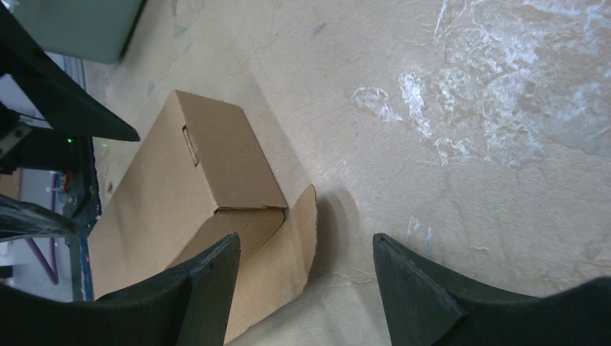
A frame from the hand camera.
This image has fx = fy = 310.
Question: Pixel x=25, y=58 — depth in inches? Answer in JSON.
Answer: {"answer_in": 8.0}

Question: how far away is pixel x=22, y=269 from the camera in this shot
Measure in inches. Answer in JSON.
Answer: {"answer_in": 25.2}

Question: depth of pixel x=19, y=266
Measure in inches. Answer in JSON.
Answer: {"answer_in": 26.1}

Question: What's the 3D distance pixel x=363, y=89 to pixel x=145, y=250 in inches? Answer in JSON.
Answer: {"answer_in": 6.6}

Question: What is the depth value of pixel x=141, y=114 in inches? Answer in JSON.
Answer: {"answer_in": 13.8}

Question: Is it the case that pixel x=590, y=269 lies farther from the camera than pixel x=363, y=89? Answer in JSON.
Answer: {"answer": false}

